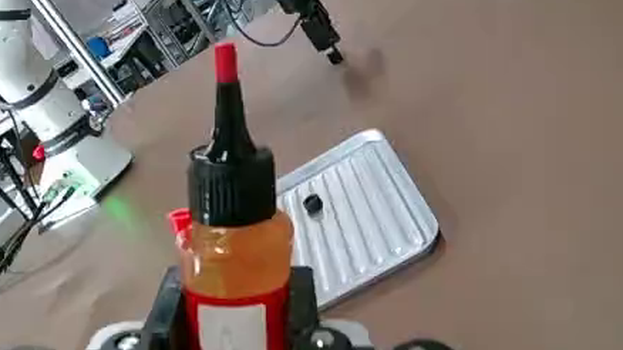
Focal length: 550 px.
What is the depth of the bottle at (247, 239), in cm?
13.4
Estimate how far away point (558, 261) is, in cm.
42.3
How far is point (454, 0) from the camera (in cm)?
97.1
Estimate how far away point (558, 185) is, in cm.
48.7
